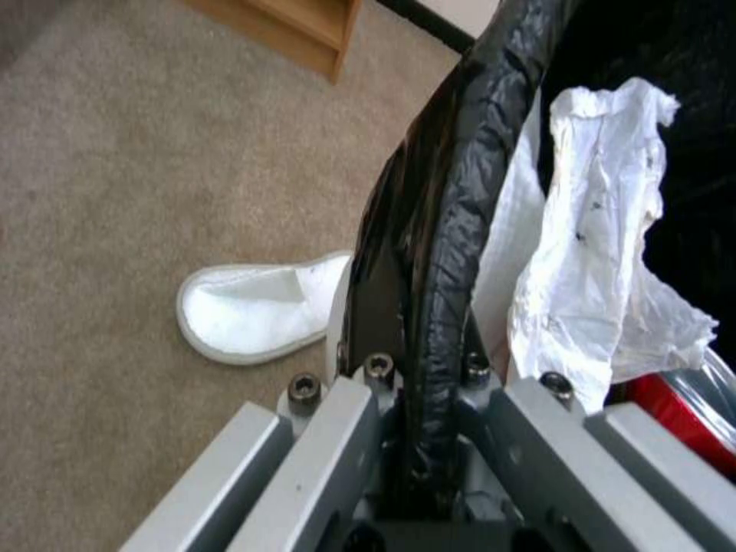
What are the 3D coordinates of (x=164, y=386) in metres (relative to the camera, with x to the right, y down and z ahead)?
(-0.220, 0.091, 0.405)

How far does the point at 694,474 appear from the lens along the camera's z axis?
65mm

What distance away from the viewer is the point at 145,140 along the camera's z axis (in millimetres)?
534

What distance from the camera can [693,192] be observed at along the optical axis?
0.163 meters

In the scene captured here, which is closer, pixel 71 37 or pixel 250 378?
pixel 250 378

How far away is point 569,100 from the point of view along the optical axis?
0.113 meters

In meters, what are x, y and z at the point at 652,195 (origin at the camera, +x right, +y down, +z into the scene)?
(0.094, -0.020, 0.121)

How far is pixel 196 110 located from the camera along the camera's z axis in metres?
0.602

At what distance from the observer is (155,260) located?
1.519 ft

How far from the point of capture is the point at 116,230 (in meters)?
0.459

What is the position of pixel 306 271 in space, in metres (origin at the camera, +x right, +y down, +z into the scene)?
(-0.084, -0.004, 0.523)

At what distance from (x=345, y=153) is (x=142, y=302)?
405 mm

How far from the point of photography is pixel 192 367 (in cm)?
42.6

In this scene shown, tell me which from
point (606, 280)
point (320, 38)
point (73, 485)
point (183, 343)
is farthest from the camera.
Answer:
point (320, 38)

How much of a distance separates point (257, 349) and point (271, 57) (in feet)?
1.613

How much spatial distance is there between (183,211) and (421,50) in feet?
2.500

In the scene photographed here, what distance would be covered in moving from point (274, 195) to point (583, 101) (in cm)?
52.6

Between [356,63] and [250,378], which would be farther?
[356,63]

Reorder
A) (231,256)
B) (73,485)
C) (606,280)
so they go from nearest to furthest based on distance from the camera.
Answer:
(606,280) < (73,485) < (231,256)

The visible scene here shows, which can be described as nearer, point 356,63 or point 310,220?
point 310,220

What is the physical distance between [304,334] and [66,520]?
0.266 m

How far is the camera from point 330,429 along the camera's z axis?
7.8 cm

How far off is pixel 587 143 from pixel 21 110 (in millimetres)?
636
